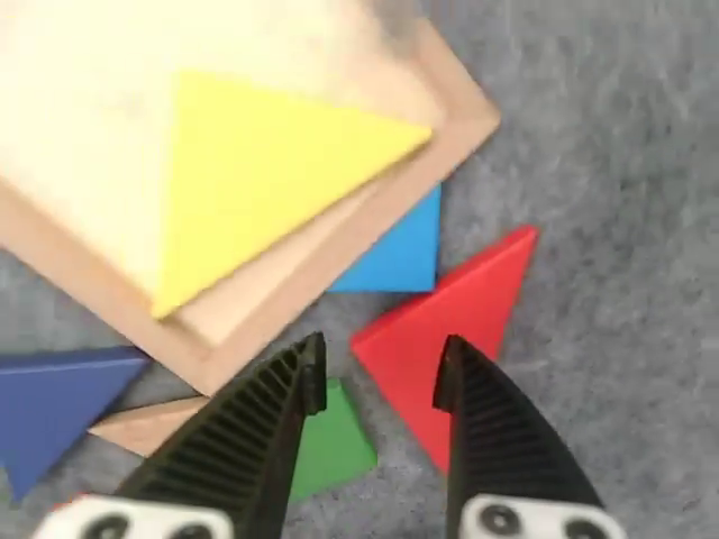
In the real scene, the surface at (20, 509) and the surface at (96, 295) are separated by 88 mm, point to point.
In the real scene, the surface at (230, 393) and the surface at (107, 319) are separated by 64 mm, point to point.
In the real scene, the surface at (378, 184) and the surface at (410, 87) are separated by 28 mm, point to point.
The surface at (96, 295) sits 142 mm from the camera.
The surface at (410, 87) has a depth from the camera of 140 mm.
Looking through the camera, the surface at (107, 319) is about 144 mm away.
